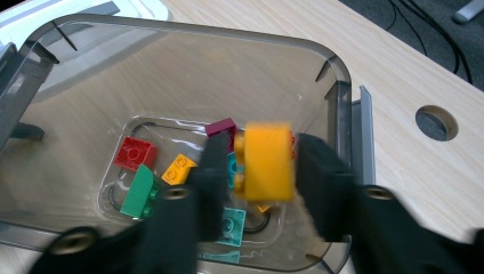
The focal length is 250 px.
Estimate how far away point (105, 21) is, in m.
0.191
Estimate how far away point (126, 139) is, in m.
0.266
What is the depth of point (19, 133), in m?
0.271
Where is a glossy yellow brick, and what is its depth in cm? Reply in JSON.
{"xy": [175, 175], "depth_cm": 24.9}
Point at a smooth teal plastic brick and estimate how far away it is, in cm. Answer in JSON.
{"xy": [145, 187], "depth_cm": 23.3}
